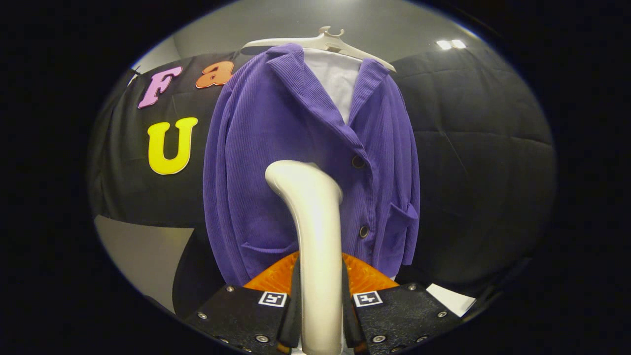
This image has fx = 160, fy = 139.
When the spot at pixel <227, 139> and the spot at pixel <434, 282> are compared by camera distance, the farther is the spot at pixel <434, 282>.
The image puts the purple jacket near <276, 148> at a depth of 20.1 centimetres.
The spot at pixel <450, 147> lies at roughly 49.5 centimetres from the camera.
Comparing the spot at pixel <347, 160> with the spot at pixel <418, 132>, the object at greater depth is the spot at pixel <418, 132>.
Measured in 3D, the distance from the purple jacket near <276, 148> to the spot at pixel <450, 147> is 68.0 centimetres.
